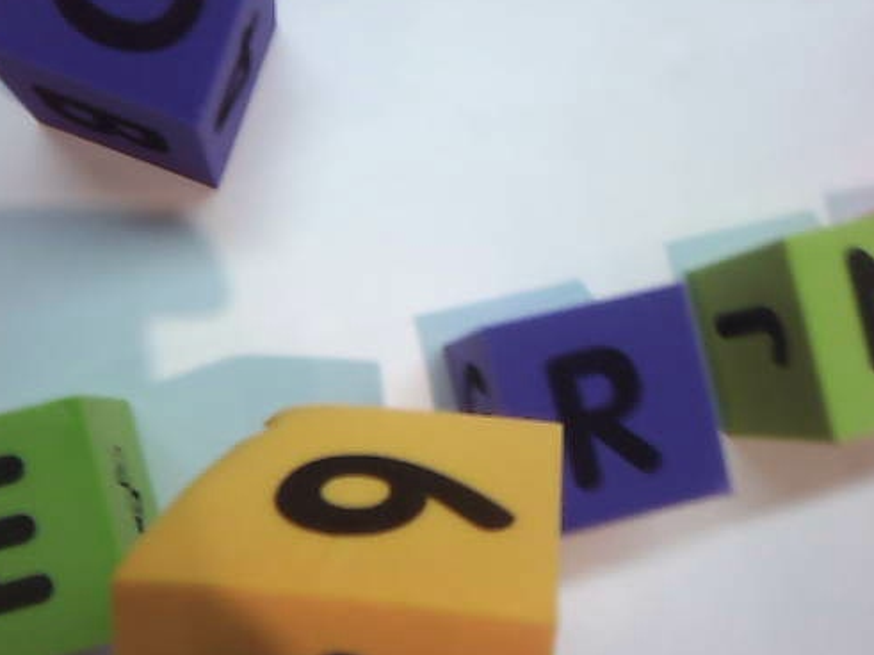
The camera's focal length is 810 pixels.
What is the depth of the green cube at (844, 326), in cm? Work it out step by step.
True size ≈ 5.0 cm
Edge pixels: (821, 231), (870, 431)
Apparent size = √((870 - 821)² + (431 - 231)²) = 206 px
Distance = focal length · true size / apparent size = 810 · 5.0 / 206 = 19.7 cm
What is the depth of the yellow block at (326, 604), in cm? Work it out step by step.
True size ≈ 4.6 cm
Edge pixels: (116, 604), (554, 604)
Apparent size = 554 - 116 = 438 px
Distance = focal length · true size / apparent size = 810 · 4.6 / 438 = 8.5 cm
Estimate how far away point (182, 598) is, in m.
0.086
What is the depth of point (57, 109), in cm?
19.8
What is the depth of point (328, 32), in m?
0.232
